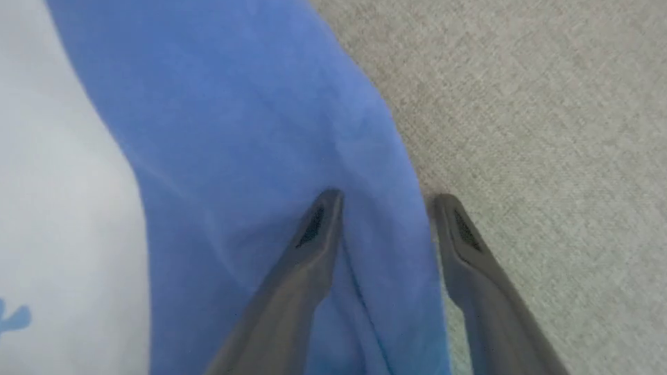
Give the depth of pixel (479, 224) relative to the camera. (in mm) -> 94 mm
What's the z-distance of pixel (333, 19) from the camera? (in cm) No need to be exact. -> 9 cm
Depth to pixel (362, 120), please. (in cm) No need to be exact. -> 9 cm
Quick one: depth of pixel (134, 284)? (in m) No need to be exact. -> 0.10 m
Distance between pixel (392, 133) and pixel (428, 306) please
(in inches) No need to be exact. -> 2 in
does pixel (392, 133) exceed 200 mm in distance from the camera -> no
